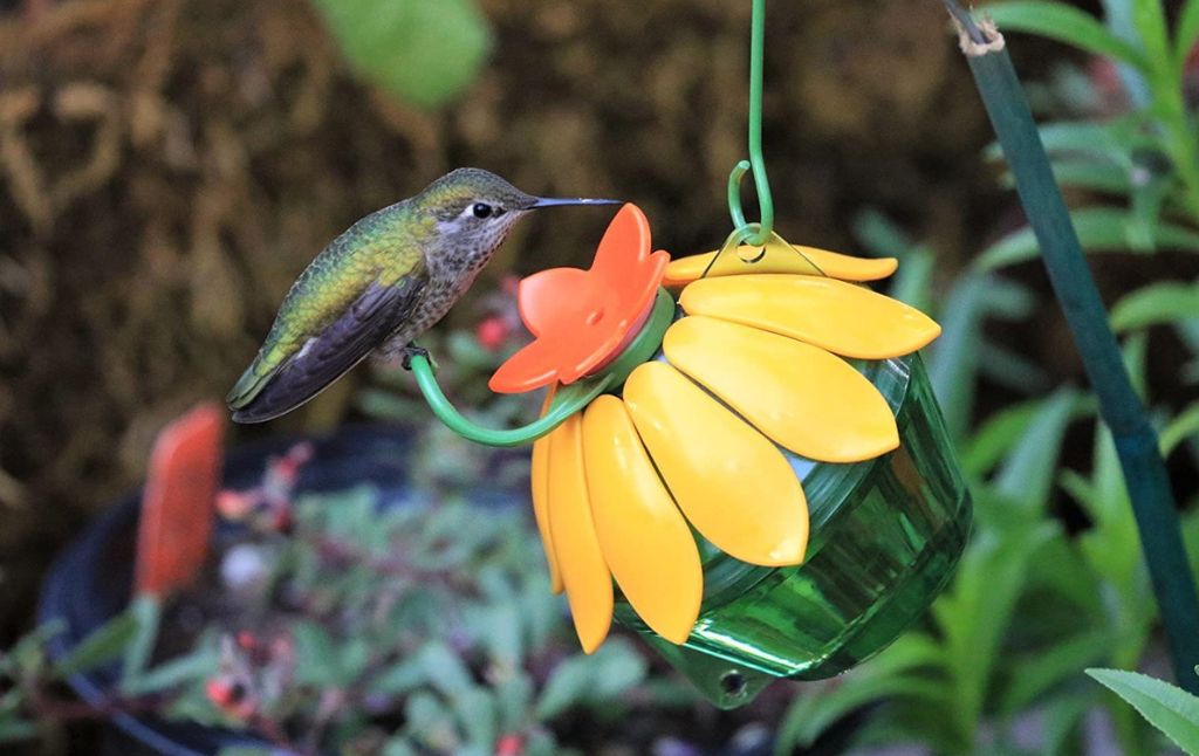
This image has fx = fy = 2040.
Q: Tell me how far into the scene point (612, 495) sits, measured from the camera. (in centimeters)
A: approximately 49.3 cm
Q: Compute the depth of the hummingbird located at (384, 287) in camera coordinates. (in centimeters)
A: approximately 48.9 cm
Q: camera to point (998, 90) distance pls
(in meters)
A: approximately 0.519 m
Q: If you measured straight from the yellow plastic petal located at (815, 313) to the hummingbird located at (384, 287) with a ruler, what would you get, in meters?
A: approximately 0.105 m
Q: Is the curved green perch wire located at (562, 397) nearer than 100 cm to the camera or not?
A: yes
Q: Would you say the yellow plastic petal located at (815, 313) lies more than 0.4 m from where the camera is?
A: yes
